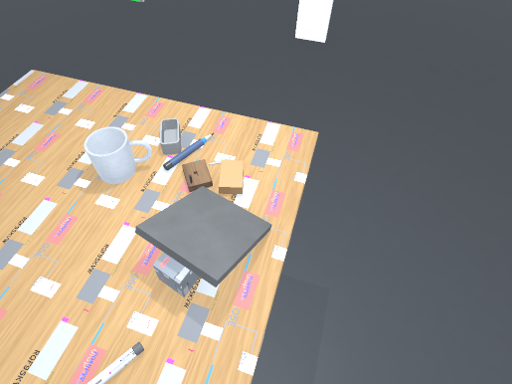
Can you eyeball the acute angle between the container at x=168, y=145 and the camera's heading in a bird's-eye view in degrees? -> 12
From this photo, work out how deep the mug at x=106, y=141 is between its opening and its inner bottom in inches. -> 3
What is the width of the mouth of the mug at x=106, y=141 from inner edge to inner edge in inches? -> 3
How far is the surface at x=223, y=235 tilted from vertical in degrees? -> 66
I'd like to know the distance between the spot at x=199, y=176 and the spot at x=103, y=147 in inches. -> 8
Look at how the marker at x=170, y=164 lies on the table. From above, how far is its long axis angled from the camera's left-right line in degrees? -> 49
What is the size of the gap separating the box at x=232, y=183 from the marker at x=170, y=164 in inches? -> 3
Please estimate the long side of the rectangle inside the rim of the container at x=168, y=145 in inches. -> 3
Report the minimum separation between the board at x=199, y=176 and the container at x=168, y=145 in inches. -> 2
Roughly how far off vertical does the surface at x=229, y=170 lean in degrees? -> 90
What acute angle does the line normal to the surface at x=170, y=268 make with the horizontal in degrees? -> 90
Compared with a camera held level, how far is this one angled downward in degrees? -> 53
